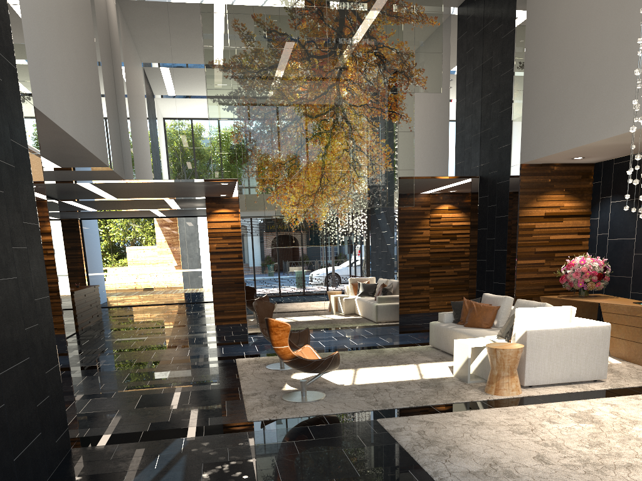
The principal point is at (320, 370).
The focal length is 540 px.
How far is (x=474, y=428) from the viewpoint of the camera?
477 centimetres

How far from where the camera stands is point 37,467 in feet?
12.5

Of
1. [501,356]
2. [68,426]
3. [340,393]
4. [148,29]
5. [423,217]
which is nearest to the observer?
[68,426]

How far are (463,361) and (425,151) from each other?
4.89 meters

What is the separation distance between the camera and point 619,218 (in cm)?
825

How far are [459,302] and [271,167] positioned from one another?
3.52m

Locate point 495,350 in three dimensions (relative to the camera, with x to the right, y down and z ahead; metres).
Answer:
(1.84, -0.21, 5.69)

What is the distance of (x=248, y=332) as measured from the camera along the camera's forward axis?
31.5ft

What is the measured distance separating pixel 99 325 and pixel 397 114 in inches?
336

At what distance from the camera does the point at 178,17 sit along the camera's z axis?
27.5 ft

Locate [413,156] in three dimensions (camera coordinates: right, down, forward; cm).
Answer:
(147, -339, 858)

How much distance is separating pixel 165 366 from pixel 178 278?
10.7 meters

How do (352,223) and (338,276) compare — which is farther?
(338,276)

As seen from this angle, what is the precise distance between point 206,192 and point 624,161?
7396 millimetres

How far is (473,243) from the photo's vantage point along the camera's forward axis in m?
10.2

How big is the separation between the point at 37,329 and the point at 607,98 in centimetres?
681

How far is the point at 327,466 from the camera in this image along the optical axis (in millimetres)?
4056

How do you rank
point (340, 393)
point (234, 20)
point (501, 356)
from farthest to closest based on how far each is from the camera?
1. point (234, 20)
2. point (340, 393)
3. point (501, 356)

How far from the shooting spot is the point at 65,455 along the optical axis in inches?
176

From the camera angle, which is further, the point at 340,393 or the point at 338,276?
the point at 338,276

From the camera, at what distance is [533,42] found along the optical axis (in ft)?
25.9

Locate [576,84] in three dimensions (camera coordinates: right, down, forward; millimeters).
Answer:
(3340, -3735, 7068)

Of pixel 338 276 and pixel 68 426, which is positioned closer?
pixel 68 426
